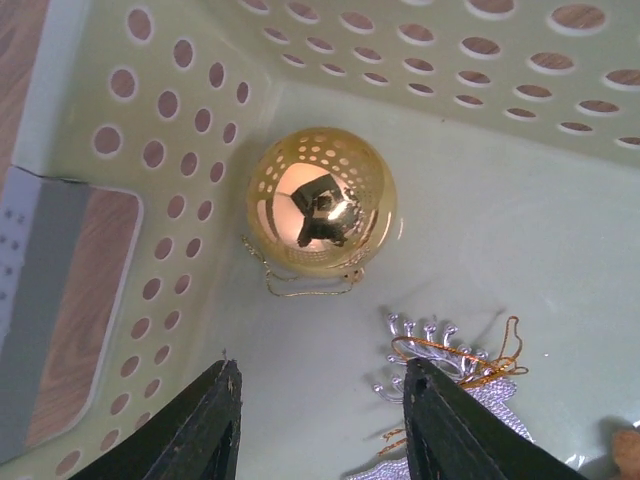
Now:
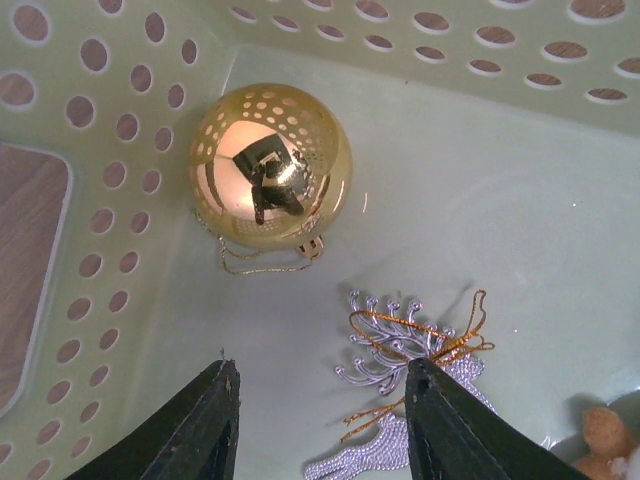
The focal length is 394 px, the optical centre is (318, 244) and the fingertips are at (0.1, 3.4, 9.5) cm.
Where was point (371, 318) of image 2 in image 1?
[410, 341]
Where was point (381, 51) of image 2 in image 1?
[422, 95]
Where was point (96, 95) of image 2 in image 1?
[167, 138]
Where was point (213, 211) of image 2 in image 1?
[269, 241]
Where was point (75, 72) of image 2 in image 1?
[152, 120]
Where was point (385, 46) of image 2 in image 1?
[426, 92]
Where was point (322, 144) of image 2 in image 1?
[371, 182]
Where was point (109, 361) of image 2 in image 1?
[161, 375]
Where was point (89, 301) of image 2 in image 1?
[149, 320]
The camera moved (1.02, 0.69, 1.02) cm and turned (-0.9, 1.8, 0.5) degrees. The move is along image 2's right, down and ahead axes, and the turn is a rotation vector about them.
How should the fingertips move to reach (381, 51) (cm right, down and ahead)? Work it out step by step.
Same point in image 1: (422, 95)
Lens distortion: small
With the camera's turn undone = (422, 95) rotated by (0.9, -1.8, -0.5) degrees = (408, 88)
Disparity in y = 88 - 51 = 37 px
Pixels from centre = 88 - 244 = -156 px
Depth = (focal length * move down - pixels from centre * move ahead) / disparity = (394 * 0.69 - (-156) * 1.02) / 37 = (271.86 - (-159.12)) / 37 = 430.98 / 37 = 11.6 cm
Right of the camera = (x - centre x) * depth / focal length = (381 - 318) * 11.6 / 394 = 1.9 cm
Down from the camera = (y - centre y) * depth / focal length = (51 - 244) * 11.6 / 394 = -5.7 cm
Offset = (right, down, depth) - fingertips = (1.9, -5.7, 11.6) - (0.1, 3.4, 9.5) = (1.8, -9.1, 2.1) cm
Is that point where the fingertips would close? no
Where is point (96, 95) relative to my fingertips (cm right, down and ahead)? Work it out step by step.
Same point in image 1: (167, 138)
Lens distortion: small
With the camera's turn undone = (167, 138) rotated by (0.9, -1.8, -0.5) degrees = (151, 131)
Disparity in x = 151 - 96 = 55 px
Pixels from centre = 151 - 318 = -167 px
Depth = (focal length * move right - pixels from centre * move ahead) / disparity = (394 * 1.02 - (-167) * 1.02) / 55 = (401.88 - (-170.34)) / 55 = 572.22 / 55 = 10.4 cm
Right of the camera = (x - centre x) * depth / focal length = (96 - 318) * 10.4 / 394 = -5.9 cm
Down from the camera = (y - centre y) * depth / focal length = (95 - 244) * 10.4 / 394 = -3.9 cm
Offset = (right, down, depth) - fingertips = (-5.9, -3.9, 10.4) - (0.1, 3.4, 9.5) = (-6.0, -7.3, 0.9) cm
Is that point where the fingertips would close? no
